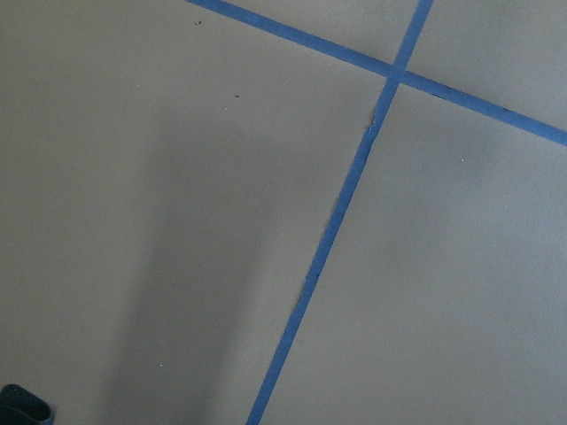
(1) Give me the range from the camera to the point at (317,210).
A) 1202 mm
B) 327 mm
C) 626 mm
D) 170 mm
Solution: B
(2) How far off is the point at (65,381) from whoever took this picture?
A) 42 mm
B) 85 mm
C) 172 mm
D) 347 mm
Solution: D
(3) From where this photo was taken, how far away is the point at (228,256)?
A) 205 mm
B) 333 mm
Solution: B
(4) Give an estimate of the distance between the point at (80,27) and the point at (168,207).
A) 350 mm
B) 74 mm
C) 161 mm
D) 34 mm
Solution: C
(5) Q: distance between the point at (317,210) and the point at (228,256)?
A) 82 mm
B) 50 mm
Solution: A
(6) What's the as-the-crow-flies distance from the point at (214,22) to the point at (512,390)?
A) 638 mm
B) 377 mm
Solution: B
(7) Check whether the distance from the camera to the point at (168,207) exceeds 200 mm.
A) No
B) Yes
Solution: B
